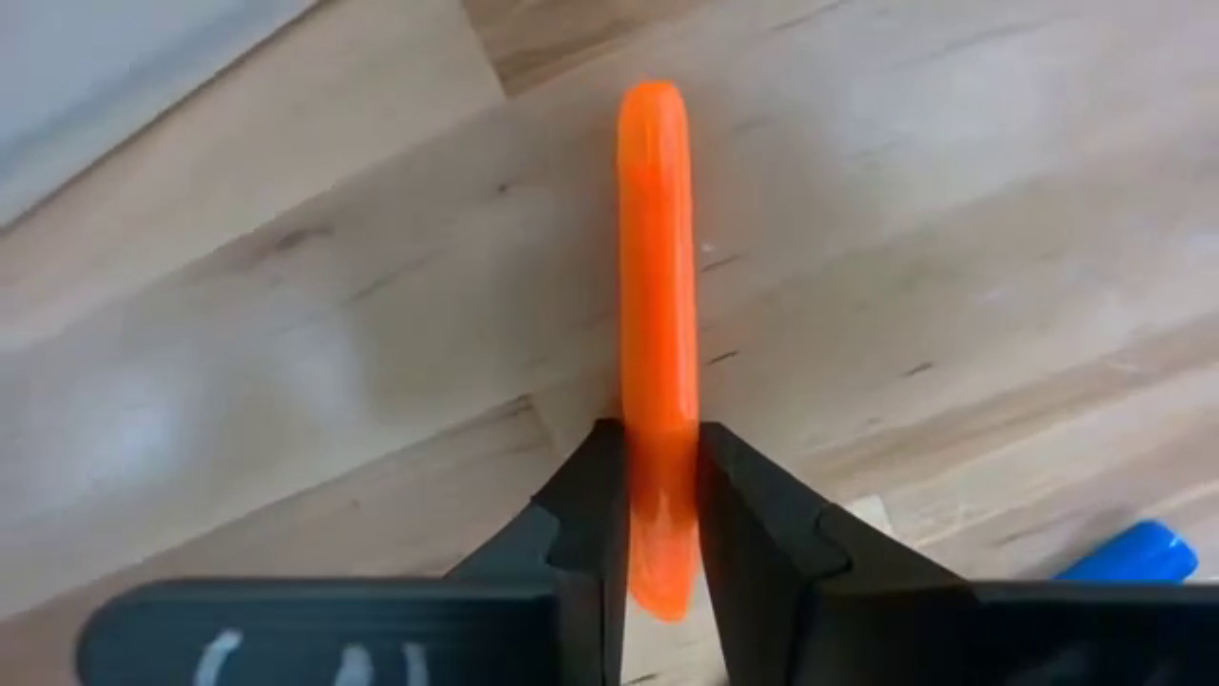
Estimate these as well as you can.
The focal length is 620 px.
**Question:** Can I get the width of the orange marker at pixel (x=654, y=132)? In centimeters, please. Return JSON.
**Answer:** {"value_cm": 1.1}

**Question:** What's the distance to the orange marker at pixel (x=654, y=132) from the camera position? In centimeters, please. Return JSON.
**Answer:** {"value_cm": 8.3}

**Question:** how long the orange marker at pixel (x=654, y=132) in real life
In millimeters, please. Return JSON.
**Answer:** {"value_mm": 83}

